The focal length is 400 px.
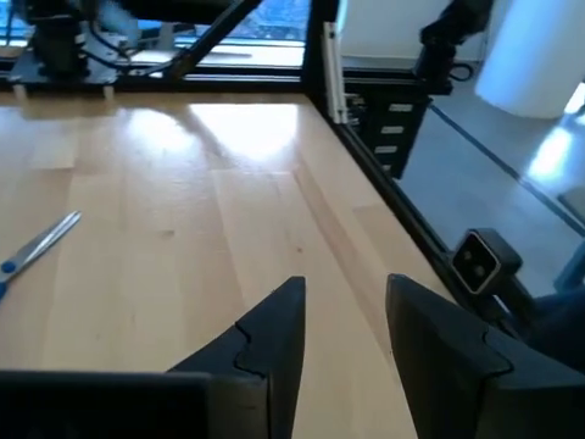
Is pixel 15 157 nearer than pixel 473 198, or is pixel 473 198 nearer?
pixel 15 157

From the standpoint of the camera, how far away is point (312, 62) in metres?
0.649

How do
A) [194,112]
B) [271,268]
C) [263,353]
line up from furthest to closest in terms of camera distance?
[194,112] > [271,268] > [263,353]

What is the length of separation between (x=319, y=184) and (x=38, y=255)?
29.0cm

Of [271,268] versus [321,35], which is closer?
[271,268]

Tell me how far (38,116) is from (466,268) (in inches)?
20.92

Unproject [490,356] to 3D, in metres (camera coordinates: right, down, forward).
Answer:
(0.031, 0.022, 0.061)

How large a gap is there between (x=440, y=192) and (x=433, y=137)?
64.3cm

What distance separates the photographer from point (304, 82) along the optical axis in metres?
0.672

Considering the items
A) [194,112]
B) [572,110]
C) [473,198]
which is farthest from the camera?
[572,110]

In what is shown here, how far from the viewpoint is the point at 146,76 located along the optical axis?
1.943 feet

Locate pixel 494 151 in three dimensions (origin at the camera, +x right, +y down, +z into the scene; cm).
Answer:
(126.8, -42.5, 246.0)

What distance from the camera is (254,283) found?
0.337 m

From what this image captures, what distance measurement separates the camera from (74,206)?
38.2cm

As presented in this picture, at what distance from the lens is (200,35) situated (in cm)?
54.4

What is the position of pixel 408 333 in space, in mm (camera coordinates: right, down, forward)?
(25, 25, 85)

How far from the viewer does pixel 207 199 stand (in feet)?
1.373

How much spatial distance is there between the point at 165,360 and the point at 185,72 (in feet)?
1.488

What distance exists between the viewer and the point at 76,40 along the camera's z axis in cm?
53.5

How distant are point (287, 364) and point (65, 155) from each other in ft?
1.513

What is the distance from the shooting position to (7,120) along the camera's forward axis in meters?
0.485

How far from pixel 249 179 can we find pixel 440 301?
384 millimetres

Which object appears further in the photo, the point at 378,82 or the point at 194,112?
the point at 378,82
